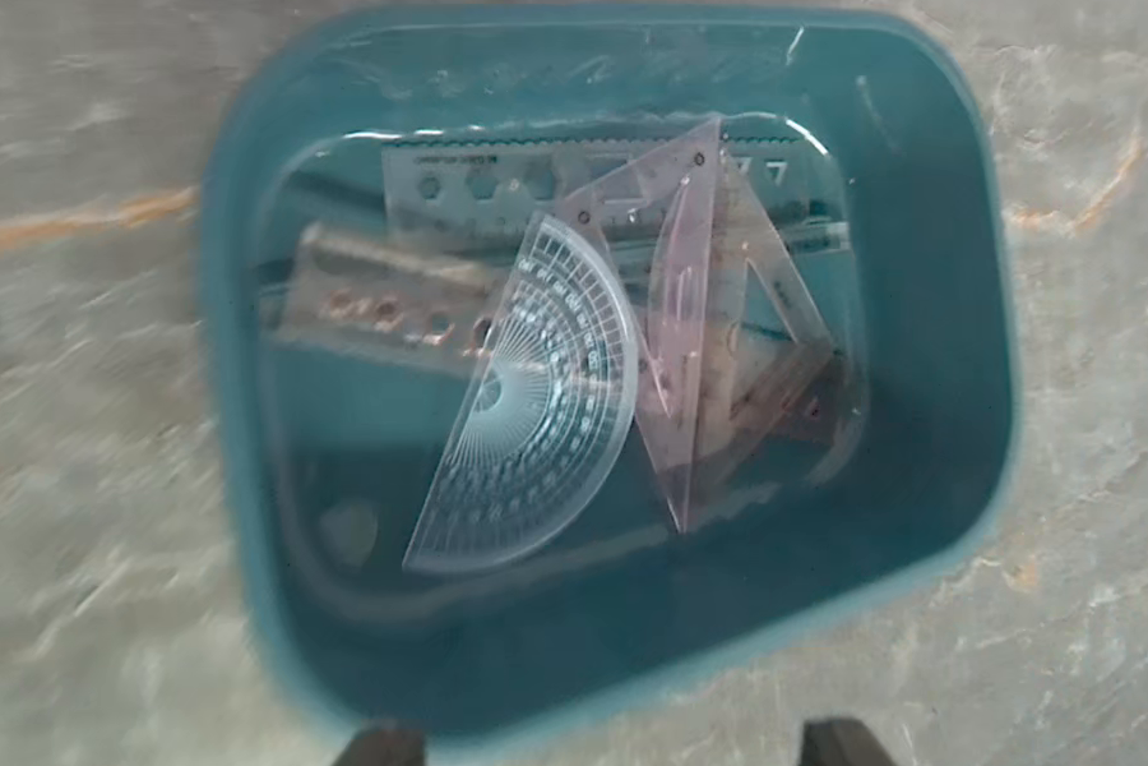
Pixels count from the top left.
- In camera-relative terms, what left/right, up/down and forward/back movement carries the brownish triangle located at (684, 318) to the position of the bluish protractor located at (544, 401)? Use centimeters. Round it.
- left by 5 cm, down by 2 cm and back by 3 cm
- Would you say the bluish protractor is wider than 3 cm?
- yes
